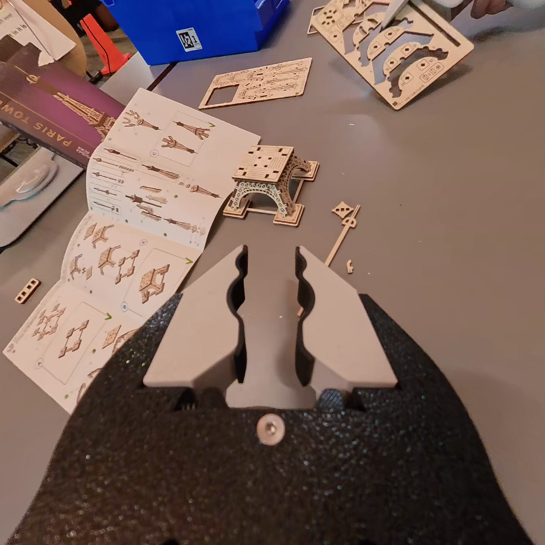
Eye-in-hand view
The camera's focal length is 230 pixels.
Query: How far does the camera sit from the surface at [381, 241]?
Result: 19.5cm.
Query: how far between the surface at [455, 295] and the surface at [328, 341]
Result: 14.4cm.
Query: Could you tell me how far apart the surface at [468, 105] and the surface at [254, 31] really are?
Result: 34.6cm.
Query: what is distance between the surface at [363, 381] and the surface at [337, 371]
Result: 0.7cm.
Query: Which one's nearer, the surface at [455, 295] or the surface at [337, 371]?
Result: The surface at [337, 371].
